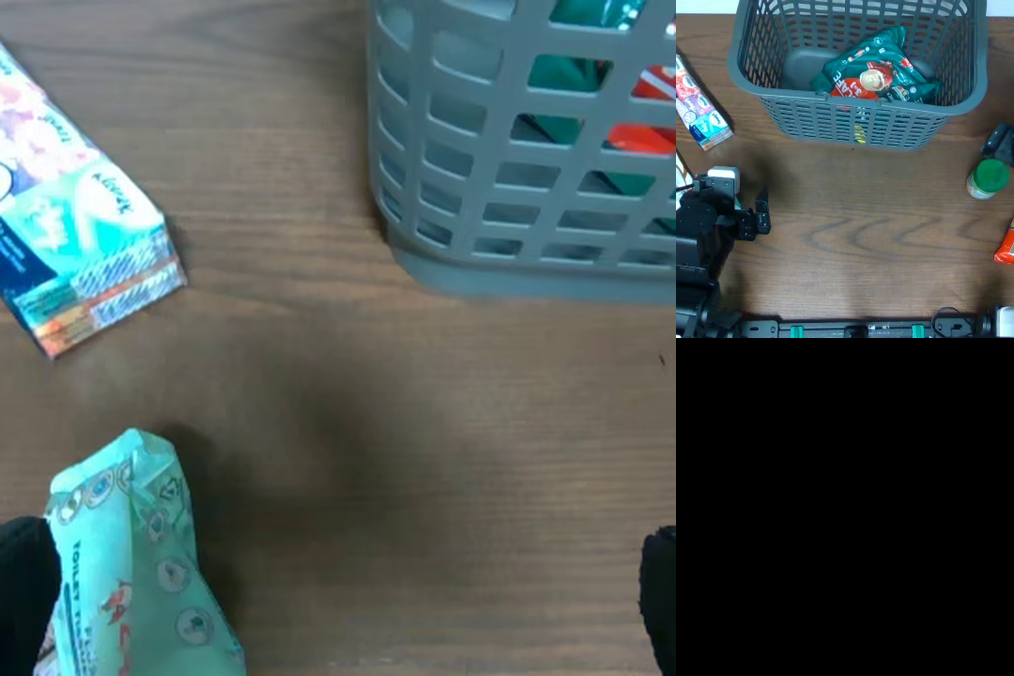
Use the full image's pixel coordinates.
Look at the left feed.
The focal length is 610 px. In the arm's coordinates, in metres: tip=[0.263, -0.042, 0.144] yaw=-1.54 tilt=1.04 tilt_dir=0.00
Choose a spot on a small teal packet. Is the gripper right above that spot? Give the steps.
Small teal packet: at (130, 566)
Spot straight below the gripper: (316, 661)
Gap right in the image: about -0.060 m
Gap up in the image: about 0.021 m
Image right, in the arm's axes = (cos(yaw), sin(yaw)) = (cos(-1.54), sin(-1.54)) = (0.031, -1.000)
Image up, in the arm's axes = (-sin(yaw), cos(yaw)) = (1.000, 0.031)
Move = gap right * image right + gap up * image up = -0.060 * (0.031, -1.000) + 0.021 * (1.000, 0.031) = (0.019, 0.061) m
Goal = tip + move = (0.263, -0.042) + (0.019, 0.061) = (0.282, 0.019) m
Length of the move = sqrt(0.019^2 + 0.061^2) = 0.064 m
Lined up (within 0.02 m)? 0.064 >= 0.02, so no
